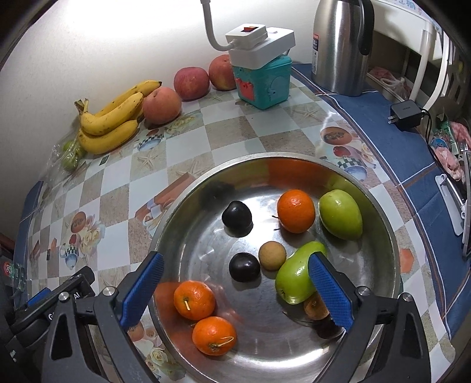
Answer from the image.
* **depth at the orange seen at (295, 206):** 6 inches.
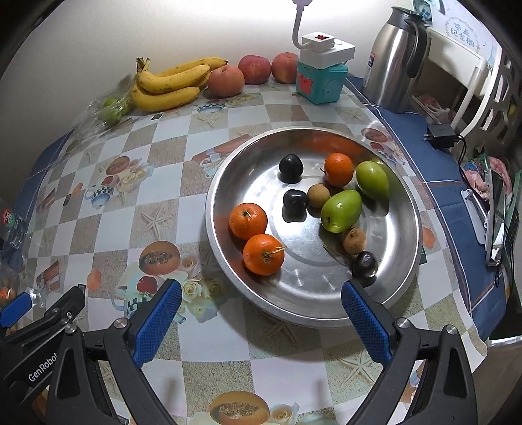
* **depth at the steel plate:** 7 inches.
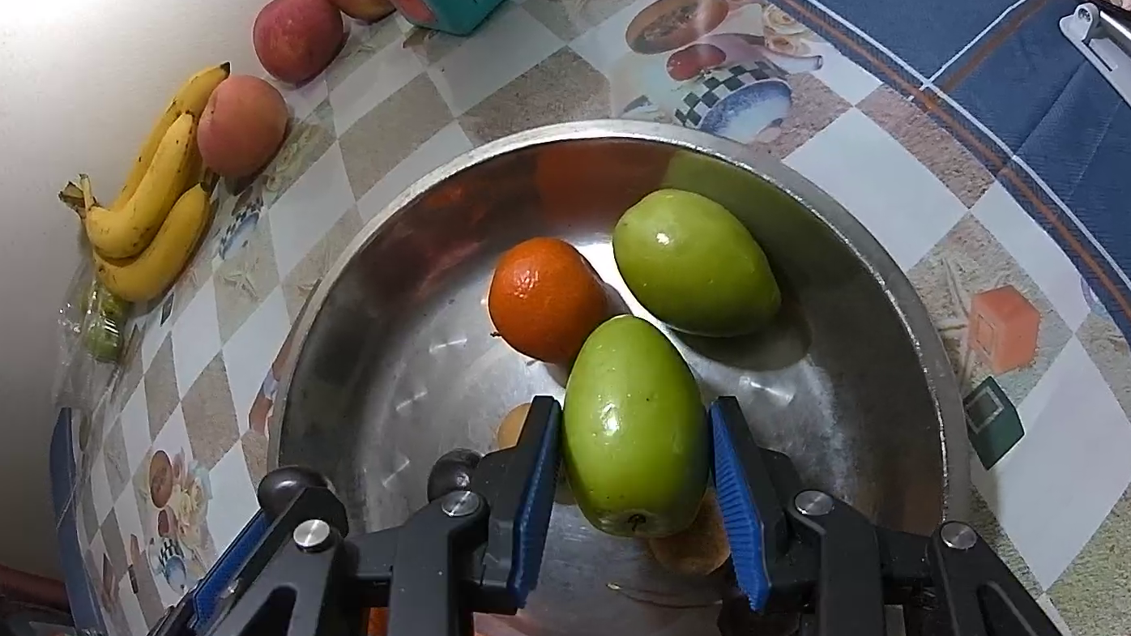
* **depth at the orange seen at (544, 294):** 6 inches.
